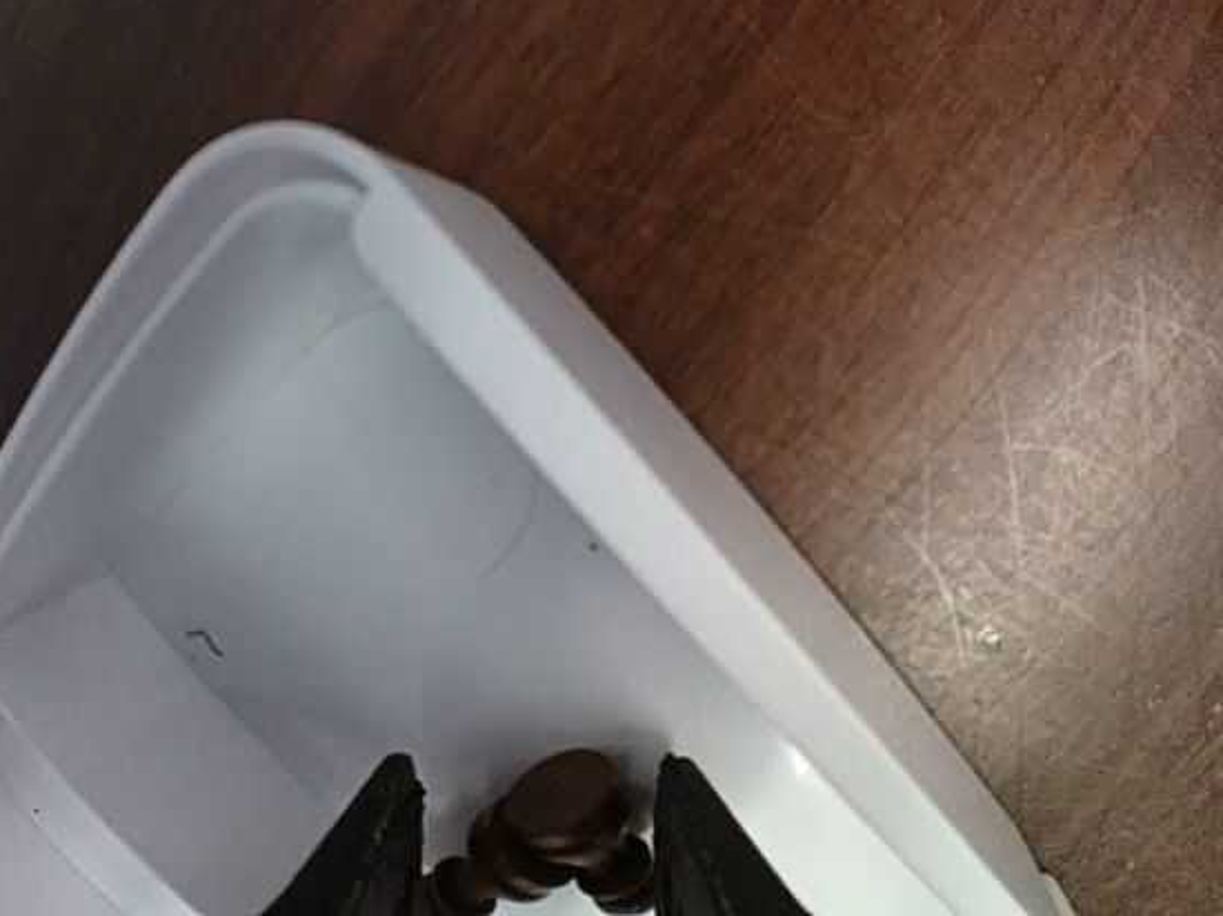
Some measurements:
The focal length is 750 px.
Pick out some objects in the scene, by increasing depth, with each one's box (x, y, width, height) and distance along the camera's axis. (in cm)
1. dark brown round object: [467, 812, 104, 91], 8.7 cm
2. dark brown round object: [576, 836, 78, 69], 8.9 cm
3. dark brown round object: [498, 749, 129, 107], 9.0 cm

